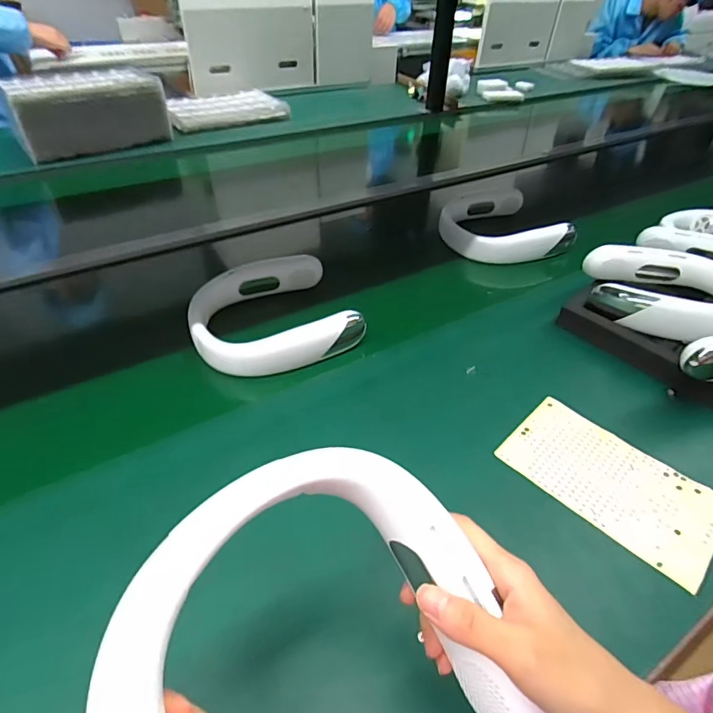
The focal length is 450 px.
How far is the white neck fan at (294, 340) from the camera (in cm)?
58.9
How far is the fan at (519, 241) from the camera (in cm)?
79.7
